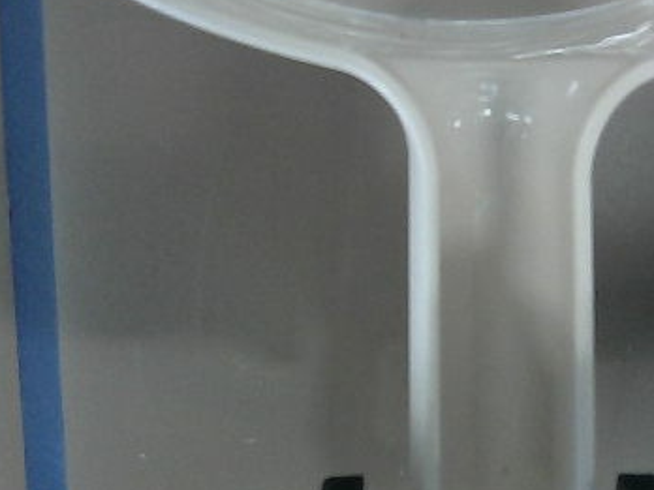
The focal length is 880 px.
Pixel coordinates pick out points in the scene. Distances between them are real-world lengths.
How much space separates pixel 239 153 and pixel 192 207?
0.017 metres

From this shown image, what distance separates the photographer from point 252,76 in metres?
0.211

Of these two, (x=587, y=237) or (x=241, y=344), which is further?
(x=241, y=344)

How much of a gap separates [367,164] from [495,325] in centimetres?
7.1

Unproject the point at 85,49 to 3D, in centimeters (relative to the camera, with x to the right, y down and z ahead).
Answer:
(-5.4, -4.4, 21.1)

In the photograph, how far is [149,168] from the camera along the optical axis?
21.6cm

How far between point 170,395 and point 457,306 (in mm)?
98

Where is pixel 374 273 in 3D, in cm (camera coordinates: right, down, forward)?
(1.2, 0.7, 21.9)

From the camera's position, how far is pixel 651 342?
22.0 centimetres

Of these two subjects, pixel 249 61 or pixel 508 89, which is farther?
pixel 249 61

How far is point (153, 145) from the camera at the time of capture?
0.215 metres

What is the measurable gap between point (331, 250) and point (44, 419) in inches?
3.31

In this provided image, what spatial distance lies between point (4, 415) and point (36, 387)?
0.011 metres

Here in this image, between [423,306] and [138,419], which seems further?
[138,419]

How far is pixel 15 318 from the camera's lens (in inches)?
8.78

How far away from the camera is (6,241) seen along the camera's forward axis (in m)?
0.220

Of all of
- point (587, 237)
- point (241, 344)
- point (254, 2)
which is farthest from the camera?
point (241, 344)

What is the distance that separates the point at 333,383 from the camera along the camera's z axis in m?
0.224

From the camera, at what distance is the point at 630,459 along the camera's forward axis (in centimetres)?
22.6

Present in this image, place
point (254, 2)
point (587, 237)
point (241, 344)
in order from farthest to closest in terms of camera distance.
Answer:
point (241, 344)
point (254, 2)
point (587, 237)

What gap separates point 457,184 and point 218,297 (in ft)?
0.285

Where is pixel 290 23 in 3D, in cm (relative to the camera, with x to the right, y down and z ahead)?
(-0.7, -4.7, 19.3)

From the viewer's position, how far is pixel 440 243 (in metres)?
0.152
